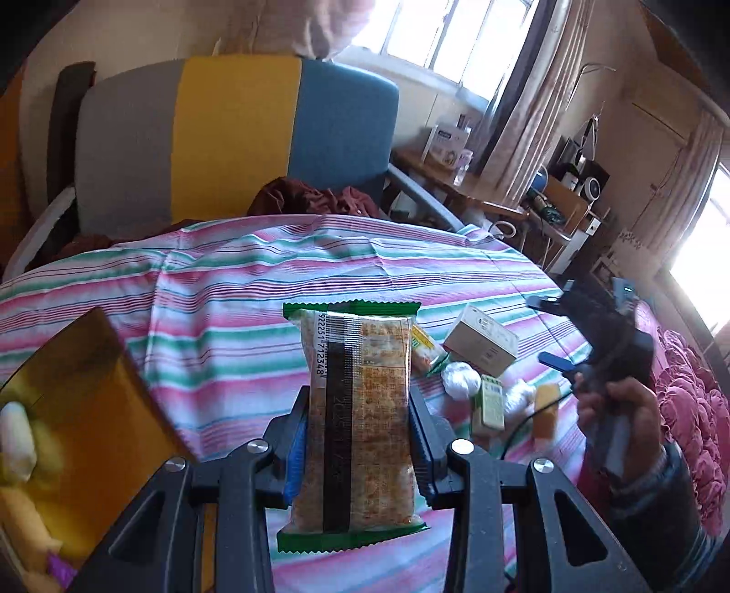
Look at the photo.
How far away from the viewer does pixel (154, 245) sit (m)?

0.368

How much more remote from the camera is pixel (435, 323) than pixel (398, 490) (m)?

0.316

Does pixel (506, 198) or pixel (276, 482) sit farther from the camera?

pixel (506, 198)

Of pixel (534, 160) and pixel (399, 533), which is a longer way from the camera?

pixel (534, 160)

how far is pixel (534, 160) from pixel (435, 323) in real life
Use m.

1.570

